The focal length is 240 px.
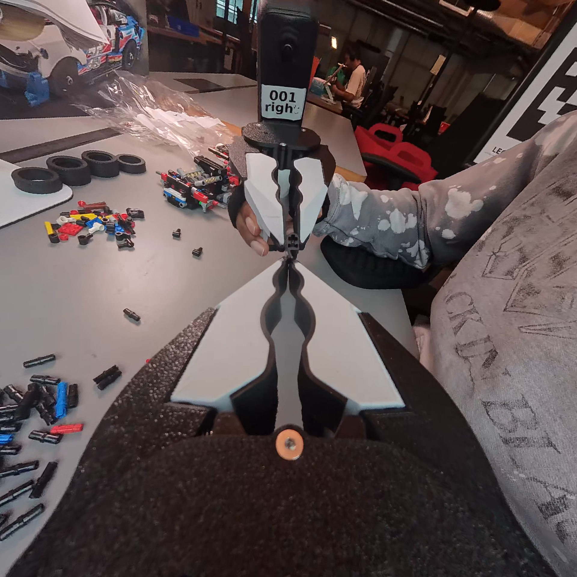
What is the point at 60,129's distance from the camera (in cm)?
42.6

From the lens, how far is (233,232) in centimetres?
36.7

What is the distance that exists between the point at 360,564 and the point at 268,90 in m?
0.28

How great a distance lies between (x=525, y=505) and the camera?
163 mm

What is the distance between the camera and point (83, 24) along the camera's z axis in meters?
0.31

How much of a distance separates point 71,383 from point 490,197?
1.512 ft

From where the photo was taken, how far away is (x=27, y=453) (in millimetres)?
145

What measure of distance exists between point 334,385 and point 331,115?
5.415 feet

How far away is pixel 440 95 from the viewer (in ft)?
15.85

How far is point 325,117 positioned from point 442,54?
5569 millimetres

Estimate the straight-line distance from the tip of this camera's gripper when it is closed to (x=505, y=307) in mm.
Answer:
203

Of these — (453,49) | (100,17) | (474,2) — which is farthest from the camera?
(453,49)

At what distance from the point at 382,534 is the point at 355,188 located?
0.37m

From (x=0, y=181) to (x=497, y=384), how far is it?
560 mm

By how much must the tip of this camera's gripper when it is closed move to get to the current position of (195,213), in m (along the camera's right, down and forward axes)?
(-0.144, -0.102, 0.220)

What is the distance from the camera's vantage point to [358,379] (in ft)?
0.23

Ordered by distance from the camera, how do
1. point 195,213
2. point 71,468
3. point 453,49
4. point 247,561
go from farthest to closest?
1. point 453,49
2. point 195,213
3. point 71,468
4. point 247,561

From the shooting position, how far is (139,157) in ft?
1.36

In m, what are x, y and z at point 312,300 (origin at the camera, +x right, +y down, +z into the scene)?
(0.010, 0.005, 0.102)

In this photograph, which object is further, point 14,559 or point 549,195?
point 549,195

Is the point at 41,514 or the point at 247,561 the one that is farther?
the point at 41,514

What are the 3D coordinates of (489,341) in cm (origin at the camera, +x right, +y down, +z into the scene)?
(17.7, 4.7, 21.4)

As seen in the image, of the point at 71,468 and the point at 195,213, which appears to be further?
the point at 195,213

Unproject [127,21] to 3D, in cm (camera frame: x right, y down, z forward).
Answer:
(-31.7, -52.5, 47.6)

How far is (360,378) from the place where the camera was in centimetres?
7.0

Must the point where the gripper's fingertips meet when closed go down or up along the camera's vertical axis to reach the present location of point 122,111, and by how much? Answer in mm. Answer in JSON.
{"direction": "up", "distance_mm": 350}

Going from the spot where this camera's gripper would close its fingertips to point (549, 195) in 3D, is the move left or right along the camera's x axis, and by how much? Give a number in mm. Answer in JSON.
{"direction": "right", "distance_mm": 241}
